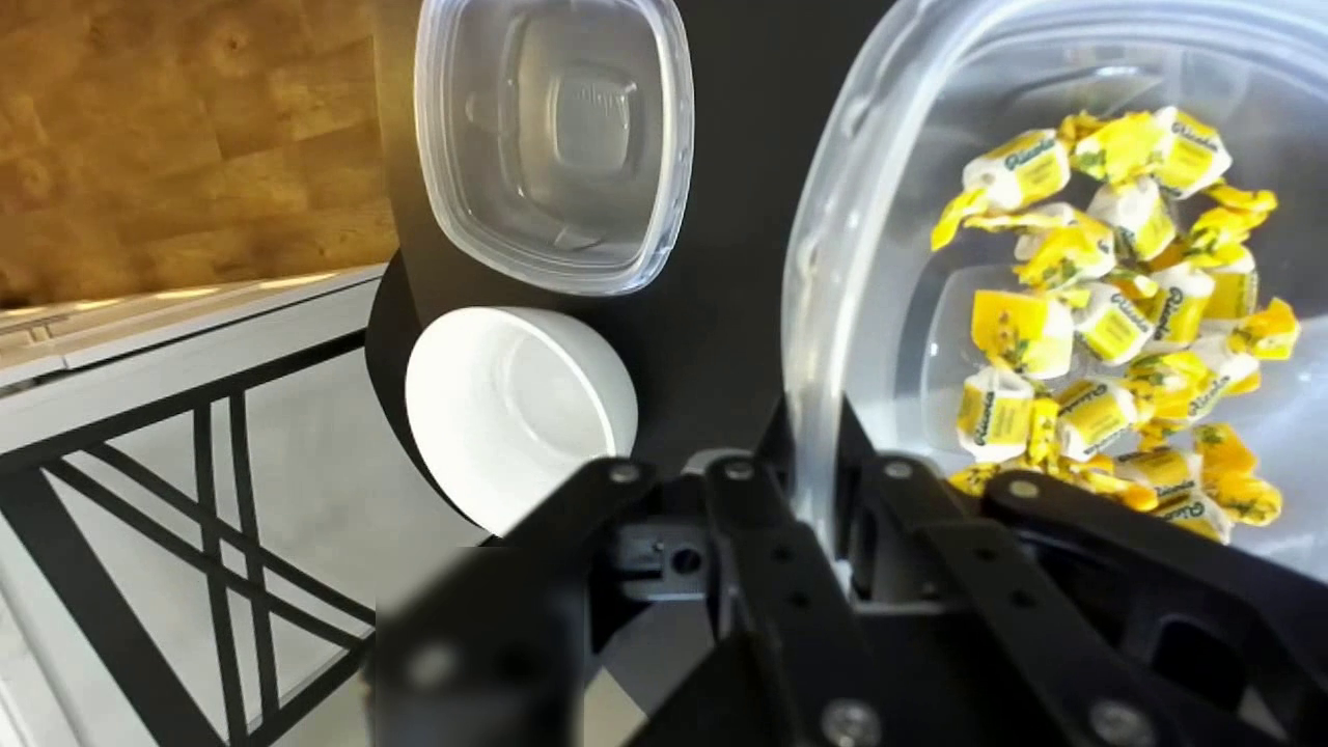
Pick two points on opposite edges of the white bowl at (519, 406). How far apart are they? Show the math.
Physical span ≈ 14.4 cm
Edge pixels: (423, 456), (605, 341)
Span in the image = √((605 - 423)² + (456 - 341)²) = 215 px
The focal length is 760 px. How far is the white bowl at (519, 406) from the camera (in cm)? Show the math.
Depth = focal length · physical span / span in the image = 760 · 14.4 / 215 = 50.9 cm
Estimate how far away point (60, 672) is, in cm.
97.4
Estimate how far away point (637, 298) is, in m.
0.474
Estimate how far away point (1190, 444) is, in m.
0.208
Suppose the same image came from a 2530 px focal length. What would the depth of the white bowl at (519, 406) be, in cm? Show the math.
Depth = focal length · physical span / span in the image = 2530 · 14.4 / 215 = 169.5 cm
